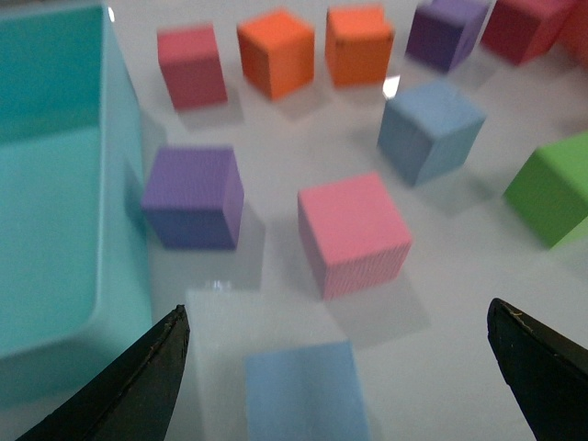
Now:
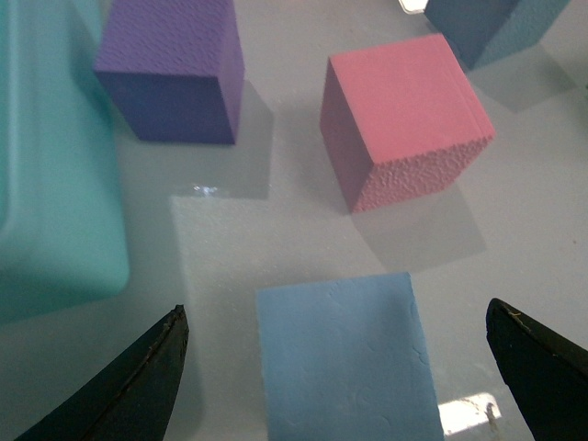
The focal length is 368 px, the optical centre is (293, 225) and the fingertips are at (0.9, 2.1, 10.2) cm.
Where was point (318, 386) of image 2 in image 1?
[285, 423]
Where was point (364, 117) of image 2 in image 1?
[321, 232]
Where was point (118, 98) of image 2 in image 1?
[154, 222]
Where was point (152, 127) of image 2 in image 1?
[176, 240]
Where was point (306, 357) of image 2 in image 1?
[277, 402]
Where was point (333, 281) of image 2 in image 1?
[298, 348]
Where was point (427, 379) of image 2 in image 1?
[362, 417]
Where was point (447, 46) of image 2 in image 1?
[380, 179]
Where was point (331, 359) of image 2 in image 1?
[295, 404]
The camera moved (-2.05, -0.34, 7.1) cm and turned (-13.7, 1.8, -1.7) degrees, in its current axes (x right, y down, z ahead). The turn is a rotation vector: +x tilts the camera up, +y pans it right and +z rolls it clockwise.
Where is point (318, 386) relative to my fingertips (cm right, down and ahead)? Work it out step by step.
Same point in image 1: (285, 423)
Lens distortion: small
With the camera's turn undone = (285, 423) rotated by (13.7, -1.8, 1.7) degrees = (270, 320)
Shift in y = 320 − 386 = -66 px
Pixels from centre = 320 − 225 = 95 px
Depth = (focal length × move down − pixels from centre × move ahead) / shift = (368 × (-0.34) − 95 × 7.1) / (-66) = (-125.12 − 674.5) / (-66) = -799.62 / (-66) = 12.1 cm
Right of the camera = (x − centre x) × depth / focal length = (318 − 293) × 12.1 / 368 = 0.8 cm
Down from the camera = (y − centre y) × depth / focal length = (386 − 225) × 12.1 / 368 = 5.3 cm
Offset = (right, down, depth) − fingertips = (0.8, 5.3, 12.1) − (0.9, 2.1, 10.2) = (-0.1, 3.2, 1.9) cm
If I closed now, would that point be between the fingertips? no
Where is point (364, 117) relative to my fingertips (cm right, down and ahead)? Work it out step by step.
Same point in image 1: (321, 232)
Lens distortion: small
With the camera's turn undone = (321, 232) rotated by (13.7, -1.8, 1.7) degrees = (311, 143)
Shift in x = 311 − 364 = -53 px
Pixels from centre = 311 − 293 = 18 px
Depth = (focal length × move right − pixels from centre × move ahead) / shift = (368 × (-2.05) − 18 × 7.1) / (-53) = (-754.4 − 127.8) / (-53) = -882.2 / (-53) = 16.6 cm
Right of the camera = (x − centre x) × depth / focal length = (364 − 293) × 16.6 / 368 = 3.2 cm
Down from the camera = (y − centre y) × depth / focal length = (117 − 225) × 16.6 / 368 = -4.9 cm
Offset = (right, down, depth) − fingertips = (3.2, -4.9, 16.6) − (0.9, 2.1, 10.2) = (2.3, -7.0, 6.4) cm
If I closed now, would that point be between the fingertips? no
